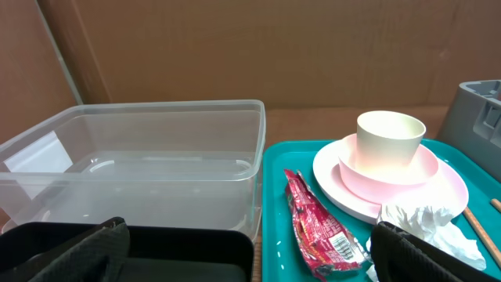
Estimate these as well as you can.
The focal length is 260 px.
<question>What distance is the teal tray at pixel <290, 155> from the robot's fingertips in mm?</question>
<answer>336 millimeters</answer>
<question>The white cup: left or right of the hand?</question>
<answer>Right</answer>
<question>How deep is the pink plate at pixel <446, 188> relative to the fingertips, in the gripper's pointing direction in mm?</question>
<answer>183 millimeters</answer>
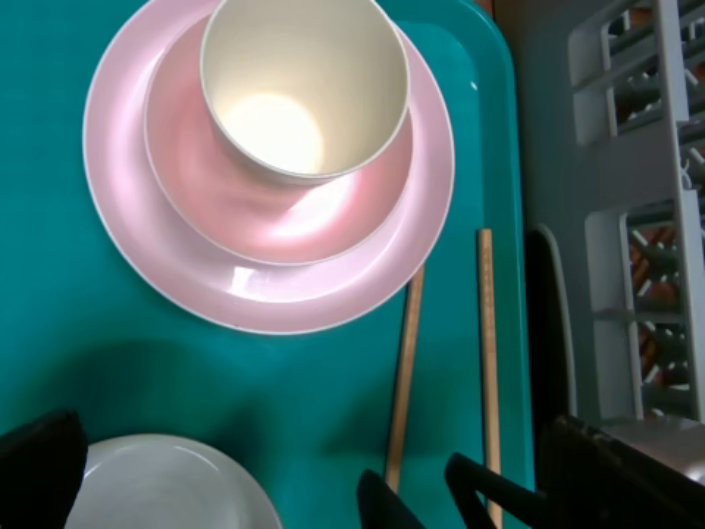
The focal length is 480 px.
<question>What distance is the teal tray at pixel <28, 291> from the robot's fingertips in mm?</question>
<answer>189 millimeters</answer>
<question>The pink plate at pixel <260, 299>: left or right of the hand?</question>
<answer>Left</answer>
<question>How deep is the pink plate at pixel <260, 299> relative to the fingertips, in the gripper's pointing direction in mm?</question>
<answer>131 millimeters</answer>
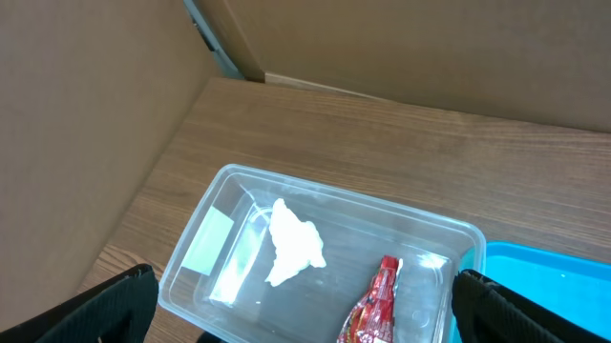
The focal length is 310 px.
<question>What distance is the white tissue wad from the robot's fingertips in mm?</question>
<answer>302 millimeters</answer>
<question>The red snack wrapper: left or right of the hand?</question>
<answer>Right</answer>
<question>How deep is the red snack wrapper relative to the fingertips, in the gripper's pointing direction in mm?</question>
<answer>162 millimeters</answer>
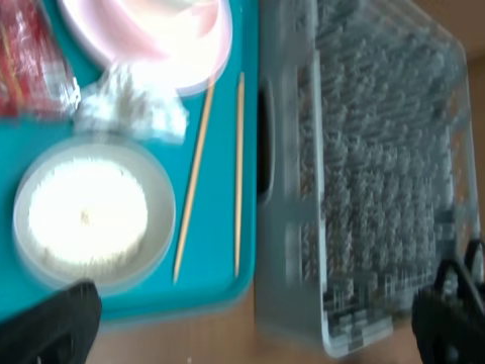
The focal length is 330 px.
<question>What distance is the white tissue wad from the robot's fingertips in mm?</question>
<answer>241 millimeters</answer>
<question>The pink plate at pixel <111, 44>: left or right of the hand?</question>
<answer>Left</answer>
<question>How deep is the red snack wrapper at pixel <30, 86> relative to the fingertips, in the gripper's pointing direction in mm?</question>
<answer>200 millimeters</answer>
